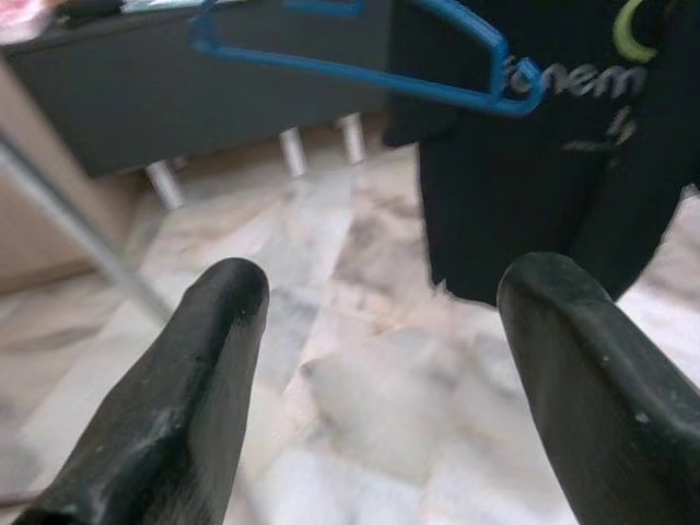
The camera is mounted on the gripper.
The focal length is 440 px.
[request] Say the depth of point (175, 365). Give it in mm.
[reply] 63 mm
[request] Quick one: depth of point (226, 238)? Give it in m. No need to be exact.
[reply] 1.15 m
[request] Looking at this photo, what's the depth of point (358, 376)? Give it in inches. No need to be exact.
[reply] 33 in
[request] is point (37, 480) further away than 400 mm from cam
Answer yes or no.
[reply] yes
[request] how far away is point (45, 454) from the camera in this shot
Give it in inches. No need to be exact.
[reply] 32 in
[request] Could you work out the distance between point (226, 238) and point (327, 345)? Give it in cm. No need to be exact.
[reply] 44 cm
